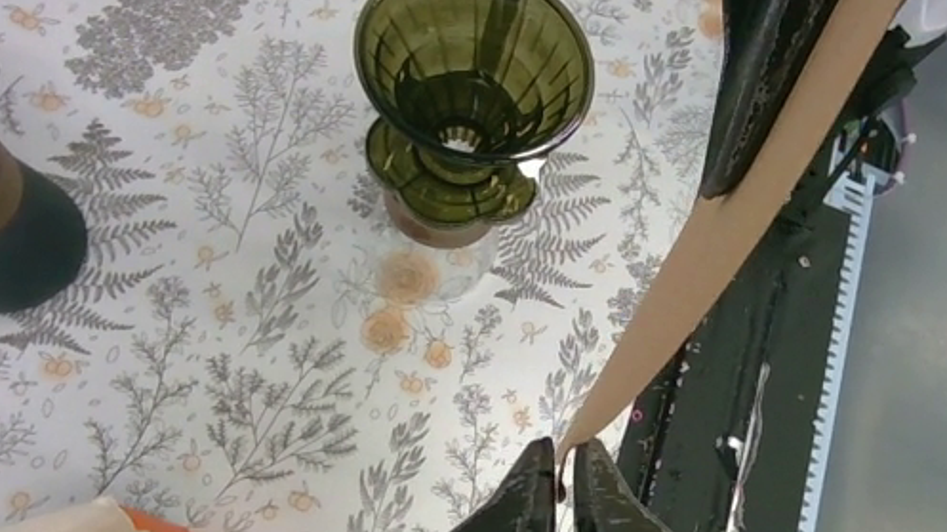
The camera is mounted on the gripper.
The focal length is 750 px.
> Where does the filter at x=787, y=147 sit, left or right, with respect to the gripper?
Right
